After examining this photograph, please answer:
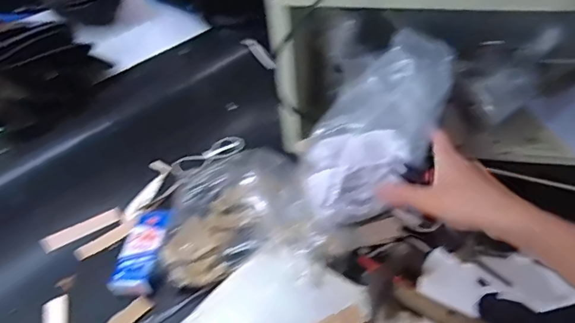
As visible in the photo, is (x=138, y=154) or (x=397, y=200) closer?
(x=397, y=200)

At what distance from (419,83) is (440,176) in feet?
0.370

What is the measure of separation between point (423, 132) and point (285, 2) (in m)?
0.215

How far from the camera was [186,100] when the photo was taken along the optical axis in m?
0.710

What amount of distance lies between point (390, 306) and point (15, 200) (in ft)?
1.502

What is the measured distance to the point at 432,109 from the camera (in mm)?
511

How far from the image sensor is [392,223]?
54.5 centimetres

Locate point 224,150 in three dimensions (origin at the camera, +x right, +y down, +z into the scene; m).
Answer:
(-0.091, -0.016, 0.694)

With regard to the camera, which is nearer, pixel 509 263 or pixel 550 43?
pixel 509 263

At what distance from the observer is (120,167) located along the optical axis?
0.648 m

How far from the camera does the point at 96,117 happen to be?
66.9 centimetres

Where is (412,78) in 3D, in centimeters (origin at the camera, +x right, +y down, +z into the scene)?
(13.1, -8.8, 50.1)

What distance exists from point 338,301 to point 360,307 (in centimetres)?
2.1

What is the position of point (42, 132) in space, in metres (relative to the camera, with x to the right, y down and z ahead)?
(-0.333, -0.040, 0.648)

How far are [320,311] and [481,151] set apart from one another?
1.139 feet

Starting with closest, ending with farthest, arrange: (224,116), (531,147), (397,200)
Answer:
(397,200), (531,147), (224,116)

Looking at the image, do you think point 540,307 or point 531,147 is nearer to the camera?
point 540,307

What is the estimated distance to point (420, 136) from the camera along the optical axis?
50.3cm

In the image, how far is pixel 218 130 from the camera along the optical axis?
725 millimetres

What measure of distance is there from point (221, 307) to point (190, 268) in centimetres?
7.6

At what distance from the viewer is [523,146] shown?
620 millimetres

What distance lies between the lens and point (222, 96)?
29.26 inches

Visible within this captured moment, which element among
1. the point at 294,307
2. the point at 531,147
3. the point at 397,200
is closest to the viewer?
the point at 294,307
